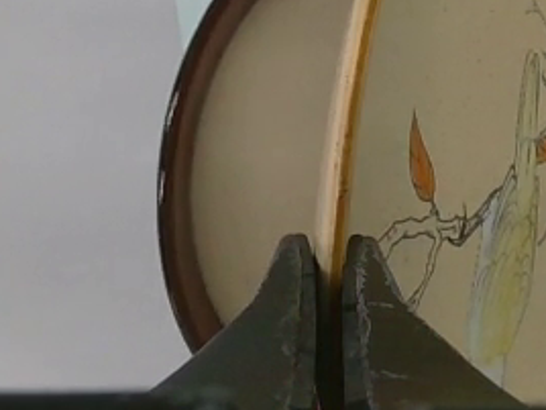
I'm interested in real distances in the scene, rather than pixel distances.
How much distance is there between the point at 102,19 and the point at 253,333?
0.465m

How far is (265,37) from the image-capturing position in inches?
9.57

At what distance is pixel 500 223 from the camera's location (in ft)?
0.682

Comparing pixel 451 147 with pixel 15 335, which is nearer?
pixel 451 147

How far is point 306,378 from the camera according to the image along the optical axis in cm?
8.6

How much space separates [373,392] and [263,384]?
1.2cm

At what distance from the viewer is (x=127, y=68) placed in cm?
54.0

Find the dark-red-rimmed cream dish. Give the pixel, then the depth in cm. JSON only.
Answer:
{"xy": [265, 137], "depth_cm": 25.2}

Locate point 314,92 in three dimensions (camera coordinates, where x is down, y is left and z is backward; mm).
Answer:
(-38, -14, -259)

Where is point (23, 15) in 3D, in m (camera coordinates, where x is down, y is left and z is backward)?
(-0.118, 0.153, -0.494)

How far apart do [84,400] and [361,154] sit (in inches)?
4.95

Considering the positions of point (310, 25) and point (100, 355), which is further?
point (100, 355)

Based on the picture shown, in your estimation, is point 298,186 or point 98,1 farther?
point 98,1

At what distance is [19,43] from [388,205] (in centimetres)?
38.5

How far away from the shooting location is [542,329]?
0.760 feet

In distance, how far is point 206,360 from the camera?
0.301ft

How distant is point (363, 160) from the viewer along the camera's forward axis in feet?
0.518

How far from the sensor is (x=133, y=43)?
54.3 cm

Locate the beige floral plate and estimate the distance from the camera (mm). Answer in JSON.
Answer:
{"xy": [500, 76], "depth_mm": 202}
